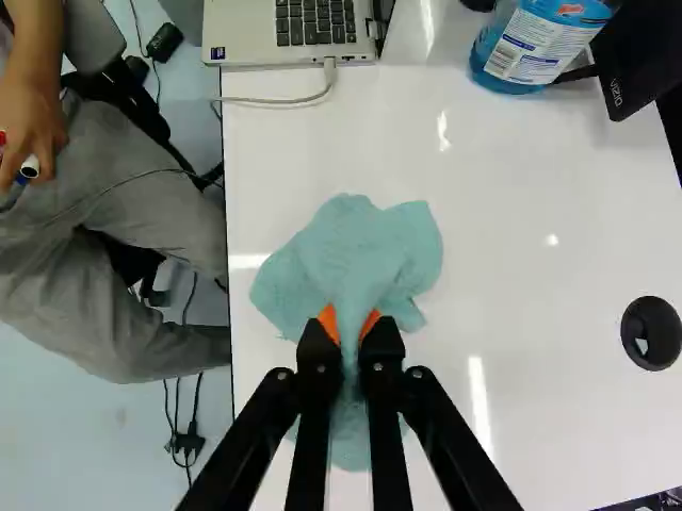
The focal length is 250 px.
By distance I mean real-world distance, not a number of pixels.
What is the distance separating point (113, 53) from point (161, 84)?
1.033 m

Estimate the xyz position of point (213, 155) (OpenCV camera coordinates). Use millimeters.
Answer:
(-597, -484, 1119)

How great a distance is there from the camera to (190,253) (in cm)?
50.6

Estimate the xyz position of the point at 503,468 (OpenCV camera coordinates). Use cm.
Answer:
(16.6, 21.9, 26.8)

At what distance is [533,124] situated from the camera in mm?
324

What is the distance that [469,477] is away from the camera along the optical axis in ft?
0.269

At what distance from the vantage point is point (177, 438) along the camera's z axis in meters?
0.952

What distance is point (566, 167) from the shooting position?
0.316 metres

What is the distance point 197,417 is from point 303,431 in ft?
3.859

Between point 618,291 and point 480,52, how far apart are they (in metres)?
0.331

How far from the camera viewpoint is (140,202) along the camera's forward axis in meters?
0.474

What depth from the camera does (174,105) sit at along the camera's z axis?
45.07 inches

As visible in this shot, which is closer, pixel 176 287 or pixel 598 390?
pixel 598 390

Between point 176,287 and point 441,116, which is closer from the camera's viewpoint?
point 441,116

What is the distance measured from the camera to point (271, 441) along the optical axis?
0.109m

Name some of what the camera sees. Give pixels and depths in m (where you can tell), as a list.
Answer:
- laptop [252,31]: 0.318 m
- glossy white table [544,320]: 0.291 m
- towel [358,250]

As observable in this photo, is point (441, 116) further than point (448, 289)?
Yes

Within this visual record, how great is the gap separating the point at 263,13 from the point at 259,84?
9.5cm
